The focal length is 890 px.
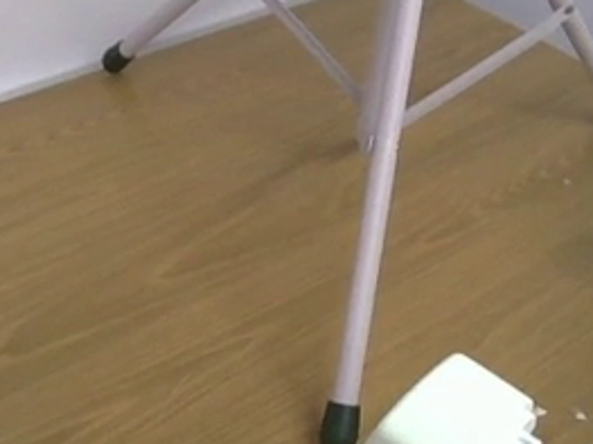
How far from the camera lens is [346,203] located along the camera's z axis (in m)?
0.610

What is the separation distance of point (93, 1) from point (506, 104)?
1.110ft

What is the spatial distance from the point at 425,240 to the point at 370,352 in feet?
0.366

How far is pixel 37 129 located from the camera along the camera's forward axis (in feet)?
2.093

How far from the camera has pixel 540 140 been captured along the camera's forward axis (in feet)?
2.278

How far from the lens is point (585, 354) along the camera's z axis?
0.524m

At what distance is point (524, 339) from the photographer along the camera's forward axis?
528 mm

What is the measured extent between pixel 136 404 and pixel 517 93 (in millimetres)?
437

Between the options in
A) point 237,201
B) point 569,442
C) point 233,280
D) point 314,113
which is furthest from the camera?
point 314,113

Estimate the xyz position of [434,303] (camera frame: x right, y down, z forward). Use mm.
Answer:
(82, 50, 544)

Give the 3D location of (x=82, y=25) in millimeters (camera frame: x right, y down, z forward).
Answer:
(-172, -157, 711)

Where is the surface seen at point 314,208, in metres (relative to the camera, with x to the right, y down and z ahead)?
(0.011, -0.008, 0.602)

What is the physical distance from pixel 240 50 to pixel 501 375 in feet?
1.234

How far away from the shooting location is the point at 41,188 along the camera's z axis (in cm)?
58.8

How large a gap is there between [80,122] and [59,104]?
0.029 m

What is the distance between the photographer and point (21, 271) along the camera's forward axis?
1.720 ft

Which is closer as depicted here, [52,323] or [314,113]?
[52,323]

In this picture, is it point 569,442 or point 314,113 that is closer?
point 569,442

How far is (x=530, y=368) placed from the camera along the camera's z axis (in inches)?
20.11

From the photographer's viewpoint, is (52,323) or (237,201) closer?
(52,323)

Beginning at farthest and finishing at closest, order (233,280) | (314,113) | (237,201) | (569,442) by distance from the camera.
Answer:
(314,113) → (237,201) → (233,280) → (569,442)

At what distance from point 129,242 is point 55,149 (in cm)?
11.3

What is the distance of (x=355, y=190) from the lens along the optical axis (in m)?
0.622
